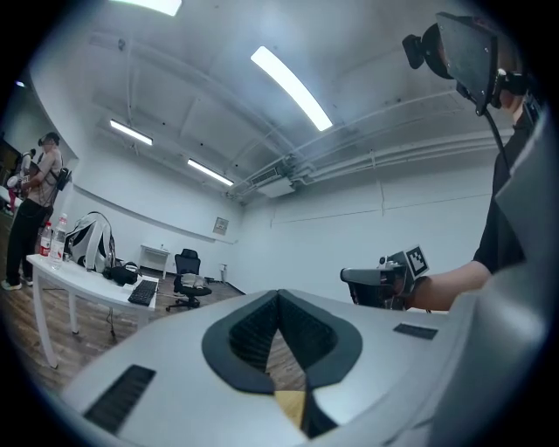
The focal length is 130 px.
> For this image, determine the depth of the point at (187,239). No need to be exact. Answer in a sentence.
The point at (187,239) sits 382 cm from the camera.
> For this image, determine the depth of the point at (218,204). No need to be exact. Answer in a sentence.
The point at (218,204) sits 468 cm from the camera.
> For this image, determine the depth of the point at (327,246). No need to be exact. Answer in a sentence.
The point at (327,246) sits 243 cm from the camera.
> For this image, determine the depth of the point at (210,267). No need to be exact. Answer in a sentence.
The point at (210,267) sits 425 cm from the camera.
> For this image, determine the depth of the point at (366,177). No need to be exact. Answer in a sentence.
The point at (366,177) sits 228 cm from the camera.
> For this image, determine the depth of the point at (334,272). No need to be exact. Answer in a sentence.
The point at (334,272) sits 216 cm from the camera.
